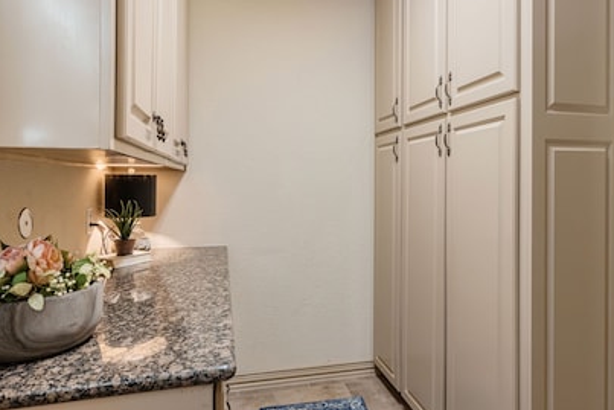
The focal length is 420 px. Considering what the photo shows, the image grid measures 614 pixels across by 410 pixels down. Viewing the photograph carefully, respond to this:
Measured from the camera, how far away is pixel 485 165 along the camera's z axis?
1.44 m

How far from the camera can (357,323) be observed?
8.63 ft

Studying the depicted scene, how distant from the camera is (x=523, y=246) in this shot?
1.28 m

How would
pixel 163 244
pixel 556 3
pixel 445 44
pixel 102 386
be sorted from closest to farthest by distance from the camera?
pixel 102 386, pixel 556 3, pixel 445 44, pixel 163 244

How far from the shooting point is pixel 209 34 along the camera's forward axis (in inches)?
94.2

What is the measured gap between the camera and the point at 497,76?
1.35 metres

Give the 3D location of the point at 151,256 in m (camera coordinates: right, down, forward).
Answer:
(-0.75, 0.25, 2.15)

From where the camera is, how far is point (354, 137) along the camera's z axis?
8.41ft

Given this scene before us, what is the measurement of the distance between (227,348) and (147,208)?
142 centimetres

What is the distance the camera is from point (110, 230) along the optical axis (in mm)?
2092

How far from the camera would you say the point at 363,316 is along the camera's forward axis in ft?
8.66

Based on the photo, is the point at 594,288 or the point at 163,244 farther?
the point at 163,244

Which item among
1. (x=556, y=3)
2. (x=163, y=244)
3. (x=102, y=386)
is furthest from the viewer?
(x=163, y=244)

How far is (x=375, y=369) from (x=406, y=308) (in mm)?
679

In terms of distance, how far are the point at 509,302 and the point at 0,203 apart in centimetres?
151

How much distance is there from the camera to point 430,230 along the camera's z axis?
1.87 metres

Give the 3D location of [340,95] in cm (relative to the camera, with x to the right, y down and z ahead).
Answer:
(21, -67, 253)

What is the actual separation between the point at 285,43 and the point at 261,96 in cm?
35

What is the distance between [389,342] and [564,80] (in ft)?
5.47

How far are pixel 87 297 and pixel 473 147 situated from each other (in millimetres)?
1282

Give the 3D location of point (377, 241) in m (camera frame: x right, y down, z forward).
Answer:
(0.44, 0.22, 2.57)

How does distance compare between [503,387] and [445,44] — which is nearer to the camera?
[503,387]

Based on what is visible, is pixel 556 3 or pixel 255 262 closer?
pixel 556 3
